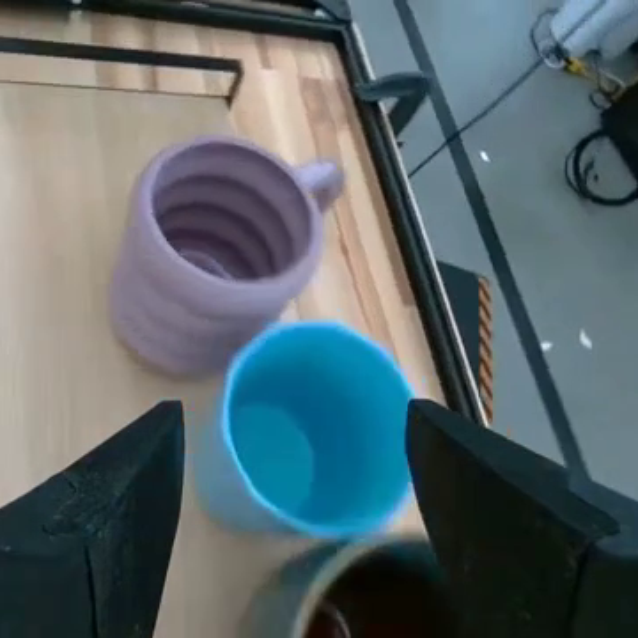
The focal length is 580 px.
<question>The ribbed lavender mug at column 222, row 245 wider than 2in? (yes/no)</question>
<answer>yes</answer>
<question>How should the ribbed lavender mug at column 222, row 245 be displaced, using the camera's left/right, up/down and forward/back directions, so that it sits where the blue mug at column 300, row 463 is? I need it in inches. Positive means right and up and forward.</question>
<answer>(1.6, -4.5, 0.8)</answer>
